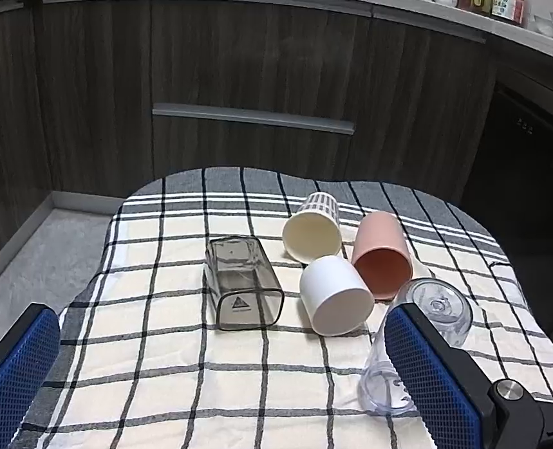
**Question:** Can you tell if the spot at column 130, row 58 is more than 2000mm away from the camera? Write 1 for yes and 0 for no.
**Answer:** 0

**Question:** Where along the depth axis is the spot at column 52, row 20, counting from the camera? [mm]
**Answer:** 899mm

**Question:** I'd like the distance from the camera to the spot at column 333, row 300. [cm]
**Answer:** 37.4cm

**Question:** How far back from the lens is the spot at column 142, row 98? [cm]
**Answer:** 105.4cm

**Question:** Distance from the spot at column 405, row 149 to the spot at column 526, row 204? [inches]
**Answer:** 16.5in

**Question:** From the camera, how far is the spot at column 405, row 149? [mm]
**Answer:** 1141mm

